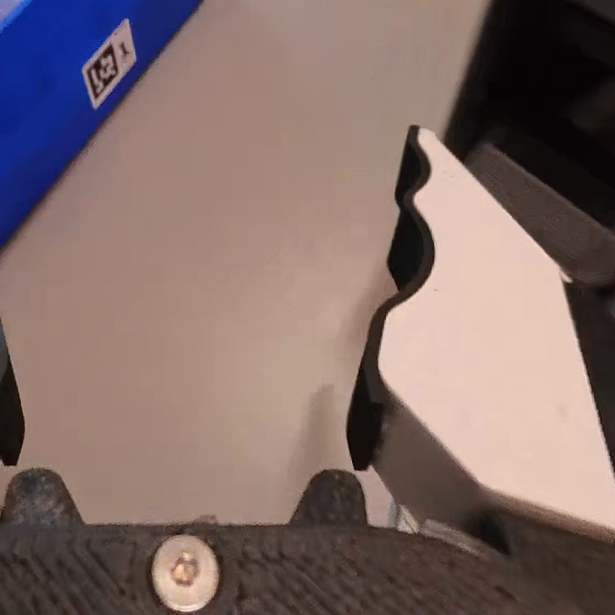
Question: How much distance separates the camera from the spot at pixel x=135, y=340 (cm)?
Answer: About 23.8 centimeters

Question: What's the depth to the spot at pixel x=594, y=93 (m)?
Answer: About 0.178 meters

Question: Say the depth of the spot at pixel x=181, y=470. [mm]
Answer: About 222 millimeters

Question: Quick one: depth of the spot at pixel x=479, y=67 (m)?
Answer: About 0.187 meters

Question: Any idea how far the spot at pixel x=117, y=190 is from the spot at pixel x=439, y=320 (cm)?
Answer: About 21.7 centimeters

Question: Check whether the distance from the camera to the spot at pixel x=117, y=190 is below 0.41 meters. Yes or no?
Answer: Yes

